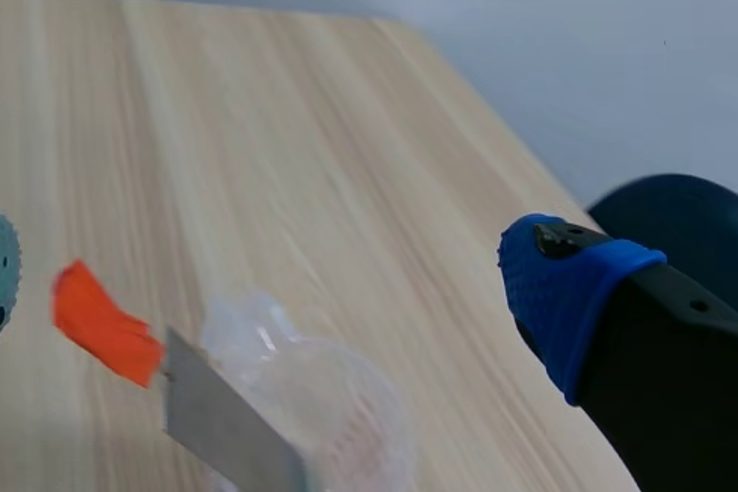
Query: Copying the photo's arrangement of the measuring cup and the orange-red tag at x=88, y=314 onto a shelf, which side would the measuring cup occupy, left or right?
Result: right
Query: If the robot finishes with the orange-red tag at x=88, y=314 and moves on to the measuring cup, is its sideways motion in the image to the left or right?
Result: right
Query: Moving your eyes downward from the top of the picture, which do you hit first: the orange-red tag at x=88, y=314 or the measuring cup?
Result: the orange-red tag
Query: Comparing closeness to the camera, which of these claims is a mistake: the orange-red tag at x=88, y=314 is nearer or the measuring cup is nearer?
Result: the measuring cup is nearer
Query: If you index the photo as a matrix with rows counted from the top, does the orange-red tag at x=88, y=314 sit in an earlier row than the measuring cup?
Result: yes
